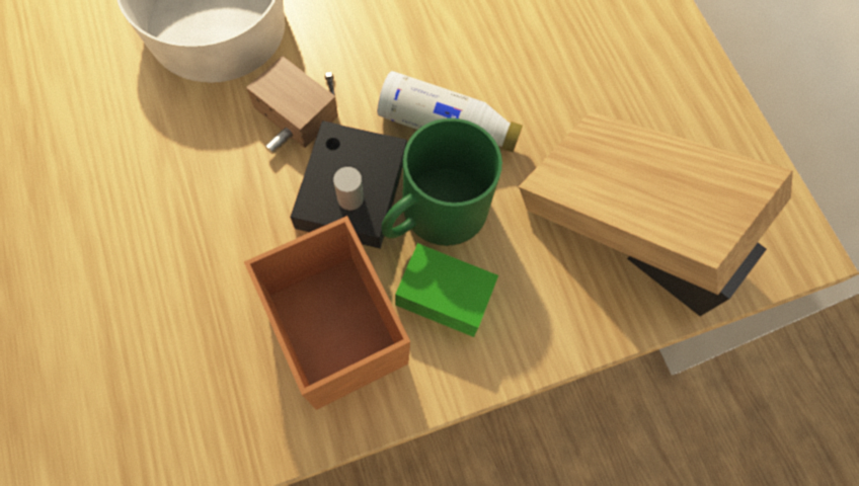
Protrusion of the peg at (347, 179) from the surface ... 1.6 inches
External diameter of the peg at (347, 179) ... 1.0 inches
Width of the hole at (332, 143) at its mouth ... 0.6 inches
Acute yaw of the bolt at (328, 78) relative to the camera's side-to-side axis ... 79 degrees
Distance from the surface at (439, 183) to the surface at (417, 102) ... 3.4 inches
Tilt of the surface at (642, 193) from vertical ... 60 degrees
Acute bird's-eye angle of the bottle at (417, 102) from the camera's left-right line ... 20 degrees
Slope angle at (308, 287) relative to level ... 0 degrees
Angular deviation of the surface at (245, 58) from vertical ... 6 degrees
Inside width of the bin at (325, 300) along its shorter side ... 3.4 inches
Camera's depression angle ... 69 degrees
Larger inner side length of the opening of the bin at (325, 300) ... 4.5 inches
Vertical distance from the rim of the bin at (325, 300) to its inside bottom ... 3.7 inches
